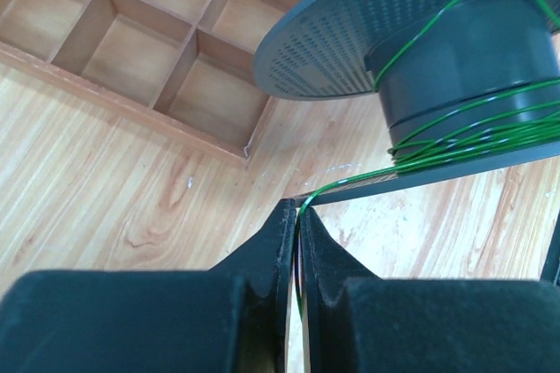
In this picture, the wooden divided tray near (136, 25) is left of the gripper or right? Left.
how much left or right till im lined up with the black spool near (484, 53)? 7.1 centimetres to the right.
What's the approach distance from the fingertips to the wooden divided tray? 24.5 centimetres.
